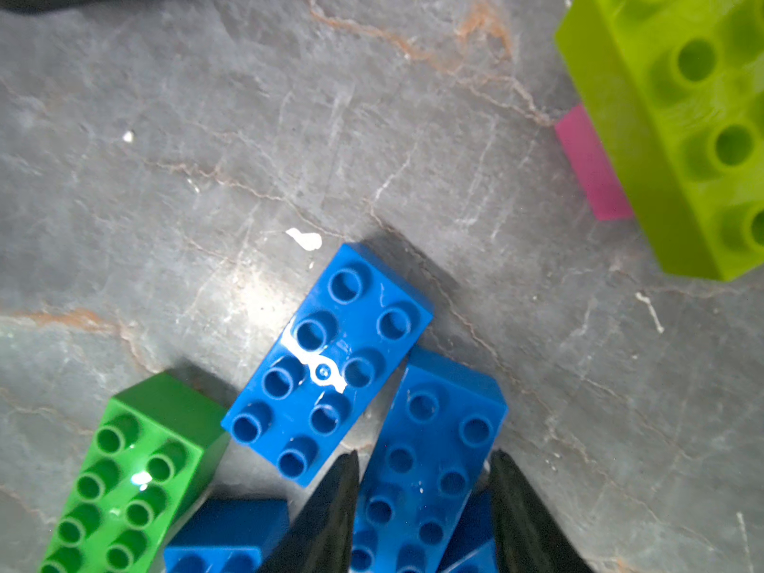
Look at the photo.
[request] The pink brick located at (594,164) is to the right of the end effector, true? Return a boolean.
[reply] true
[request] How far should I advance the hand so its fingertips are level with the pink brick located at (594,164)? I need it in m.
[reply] roughly 0.034 m
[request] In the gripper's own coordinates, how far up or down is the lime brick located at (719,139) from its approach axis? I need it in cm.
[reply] up by 8.4 cm
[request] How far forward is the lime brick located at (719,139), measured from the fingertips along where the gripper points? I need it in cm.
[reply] roughly 0.7 cm
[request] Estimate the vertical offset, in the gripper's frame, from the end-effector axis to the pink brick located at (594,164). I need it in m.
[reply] up by 0.076 m
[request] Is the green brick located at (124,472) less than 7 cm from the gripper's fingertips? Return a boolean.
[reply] false
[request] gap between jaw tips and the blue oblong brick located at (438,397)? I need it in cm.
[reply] roughly 2.3 cm
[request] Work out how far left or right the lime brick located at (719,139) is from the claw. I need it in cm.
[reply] right by 5.8 cm
